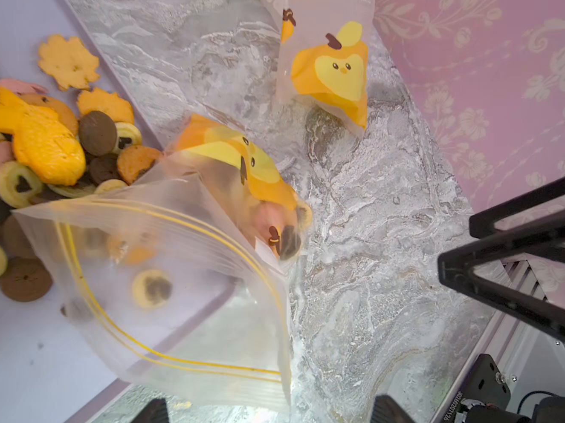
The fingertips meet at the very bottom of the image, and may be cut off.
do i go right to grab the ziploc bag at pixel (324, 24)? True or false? True.
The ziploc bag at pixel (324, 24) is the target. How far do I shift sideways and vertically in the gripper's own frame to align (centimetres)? 6.0 centimetres right, then 15.3 centimetres up.
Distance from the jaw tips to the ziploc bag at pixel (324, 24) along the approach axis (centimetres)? 33.5 centimetres.
